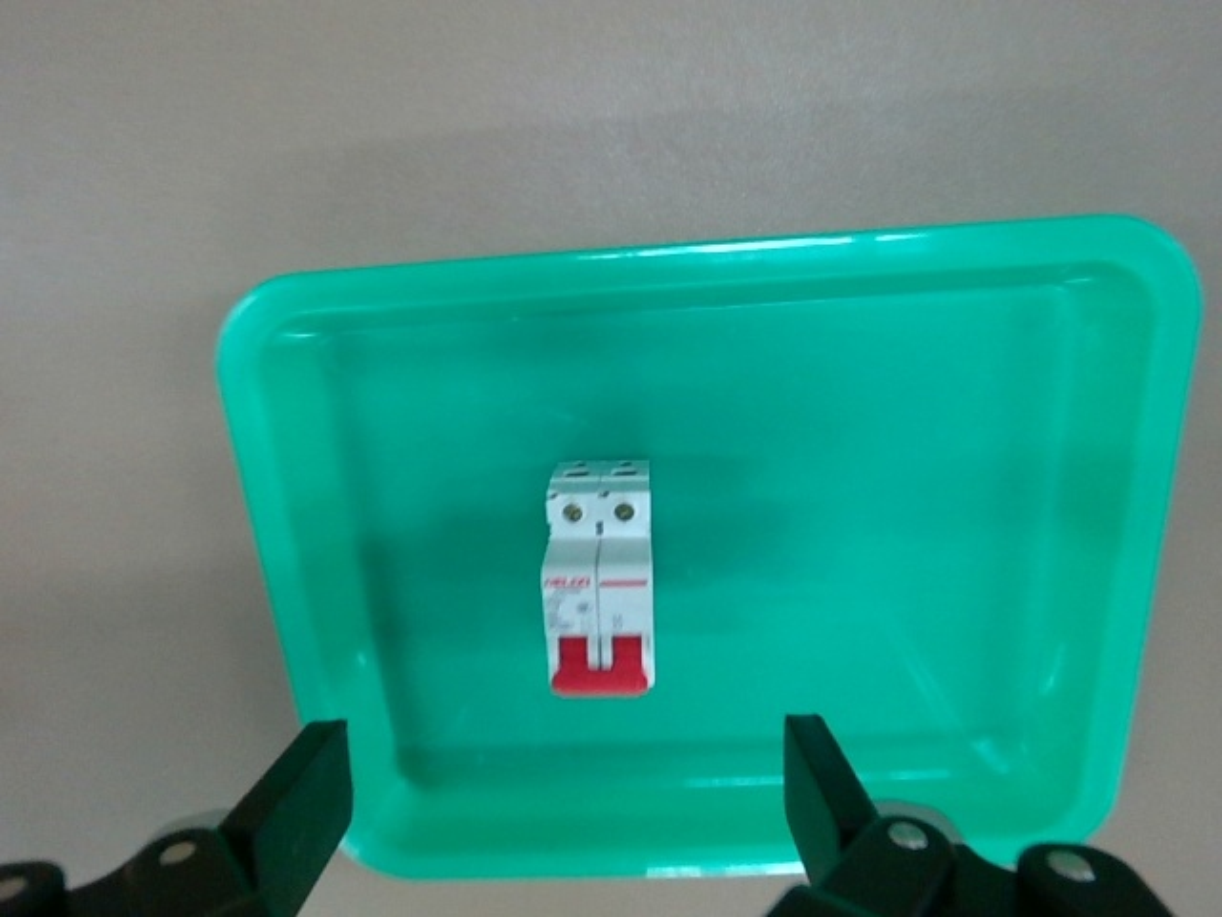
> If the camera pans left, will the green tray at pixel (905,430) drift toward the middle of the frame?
no
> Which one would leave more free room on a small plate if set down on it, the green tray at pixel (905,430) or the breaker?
the breaker
